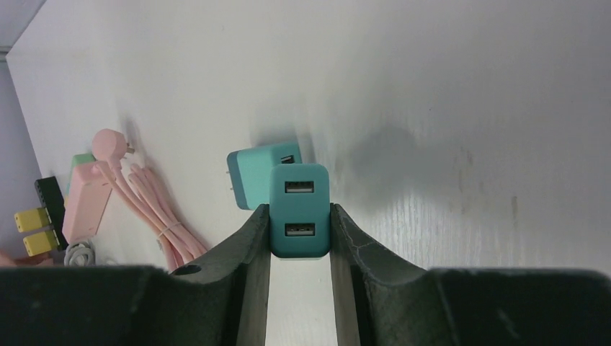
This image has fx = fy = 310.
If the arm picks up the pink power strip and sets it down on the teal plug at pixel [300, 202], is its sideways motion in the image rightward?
yes
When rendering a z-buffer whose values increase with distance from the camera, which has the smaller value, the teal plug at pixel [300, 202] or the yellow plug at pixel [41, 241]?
the teal plug
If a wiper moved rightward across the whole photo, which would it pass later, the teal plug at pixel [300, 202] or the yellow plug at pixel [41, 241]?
the teal plug
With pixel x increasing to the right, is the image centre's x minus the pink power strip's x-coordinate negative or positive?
positive
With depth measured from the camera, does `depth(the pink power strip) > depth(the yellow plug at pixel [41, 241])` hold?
no
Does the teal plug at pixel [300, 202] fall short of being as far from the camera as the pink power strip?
yes
